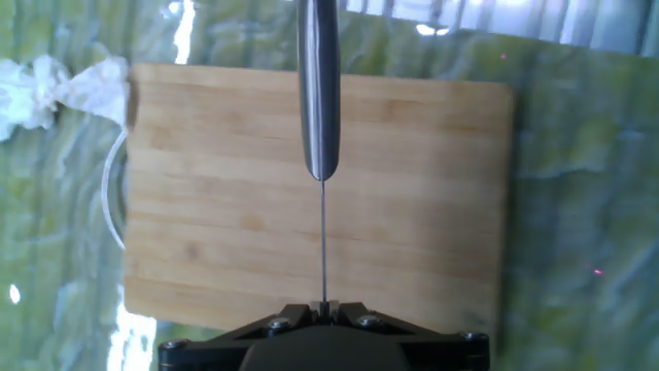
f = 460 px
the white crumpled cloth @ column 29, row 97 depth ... 0.455 m
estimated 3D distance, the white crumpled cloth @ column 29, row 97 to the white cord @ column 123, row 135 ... 0.106 m
